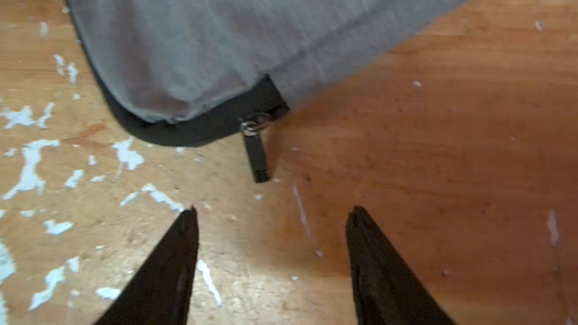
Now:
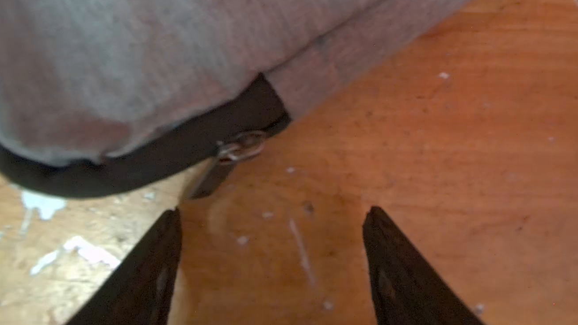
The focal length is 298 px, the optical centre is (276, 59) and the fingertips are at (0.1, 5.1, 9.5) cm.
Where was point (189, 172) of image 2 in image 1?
[222, 143]
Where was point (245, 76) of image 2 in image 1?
[256, 75]
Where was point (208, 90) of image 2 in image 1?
[233, 83]
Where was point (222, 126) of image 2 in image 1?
[242, 107]
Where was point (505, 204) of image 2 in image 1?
[469, 190]
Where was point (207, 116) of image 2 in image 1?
[233, 100]
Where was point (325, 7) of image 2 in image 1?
[308, 32]
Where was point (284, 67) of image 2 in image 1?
[282, 70]
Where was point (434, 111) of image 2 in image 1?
[408, 111]
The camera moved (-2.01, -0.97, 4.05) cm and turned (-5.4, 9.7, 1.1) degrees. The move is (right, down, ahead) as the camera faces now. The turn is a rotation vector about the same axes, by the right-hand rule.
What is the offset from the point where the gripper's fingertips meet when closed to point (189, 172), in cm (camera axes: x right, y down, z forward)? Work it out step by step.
In image 1: (222, 143)
Lens distortion: small
Corrected for the turn = (222, 143) rotated by (5.4, -9.7, -1.1) degrees = (171, 118)
Shift in y = 118 − 172 = -54 px
Pixels from centre = 118 − 59 = 59 px
Depth = (focal length × move down − pixels from centre × move ahead) ÷ shift = (298 × (-0.97) − 59 × 4.05) ÷ (-54) = (-289.06 − 238.95) ÷ (-54) = -528.01 ÷ (-54) = 9.8 cm
Right of the camera ≈ -2.9 cm
Down from the camera ≈ 3.5 cm
From the fingertips = (right, down, depth) − fingertips = (-2.9, 3.5, 9.8) − (0.1, 5.1, 9.5) = (-3.0, -1.6, 0.3) cm
Between the fingers? maybe
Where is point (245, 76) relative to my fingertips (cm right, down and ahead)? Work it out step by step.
In image 1: (256, 75)
Lens distortion: small
Corrected for the turn = (256, 75) rotated by (5.4, -9.7, -1.1) degrees = (204, 48)
Shift in x = 204 − 245 = -41 px
Pixels from centre = 204 − 276 = -72 px
Depth = (focal length × move right − pixels from centre × move ahead) ÷ shift = (298 × (-2.01) − (-72) × 4.05) ÷ (-41) = (-598.98 − (-291.6)) ÷ (-41) = -307.38 ÷ (-41) = 7.5 cm
Right of the camera = (x − centre x) × depth ÷ focal length = (245 − 276) × 7.5 ÷ 298 = -0.8 cm
Down from the camera = (y − centre y) × depth ÷ focal length = (76 − 59) × 7.5 ÷ 298 = 0.4 cm
From the fingertips = (right, down, depth) − fingertips = (-0.8, 0.4, 7.5) − (0.1, 5.1, 9.5) = (-0.9, -4.7, -2.0) cm
Between the fingers? no
